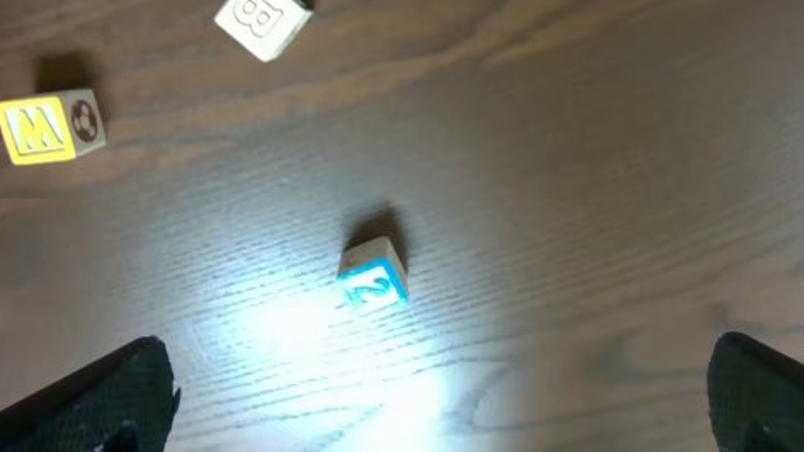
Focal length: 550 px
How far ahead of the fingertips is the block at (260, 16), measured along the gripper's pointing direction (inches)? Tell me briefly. The approach-axis offset between the TCP and the block at (260, 16) is 7.2 inches.
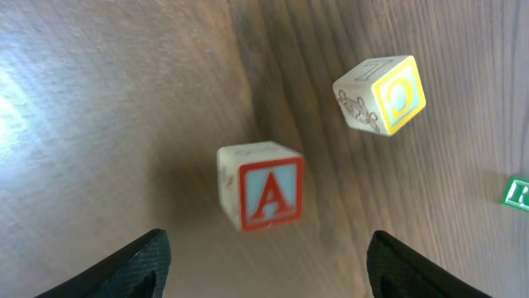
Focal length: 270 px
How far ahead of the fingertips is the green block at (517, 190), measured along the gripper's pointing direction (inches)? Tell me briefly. The approach-axis offset between the TCP and the green block at (517, 190) is 5.6 inches.
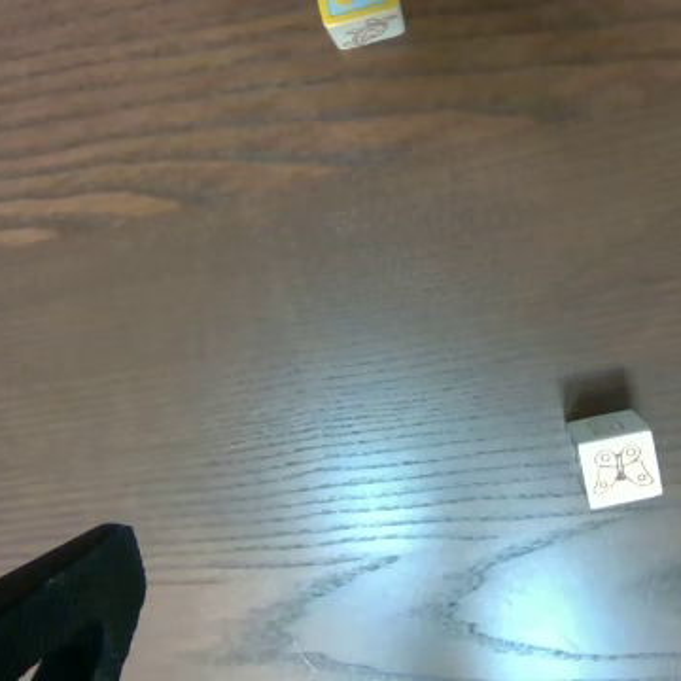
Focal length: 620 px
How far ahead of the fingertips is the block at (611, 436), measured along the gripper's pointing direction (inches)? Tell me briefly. The approach-axis offset between the TCP and the block at (611, 436) is 5.3 inches.
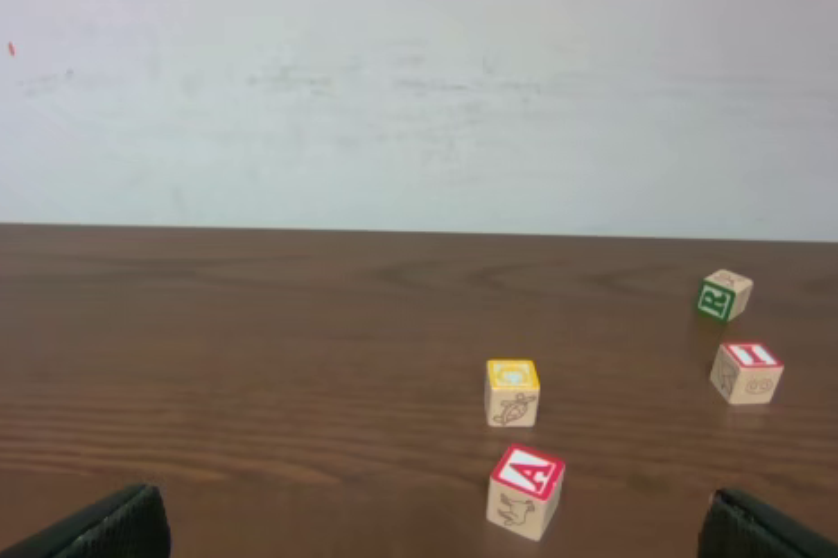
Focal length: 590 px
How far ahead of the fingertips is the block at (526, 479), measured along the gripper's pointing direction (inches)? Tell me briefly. The approach-axis offset between the TCP and the block at (526, 479) is 5.9 inches.
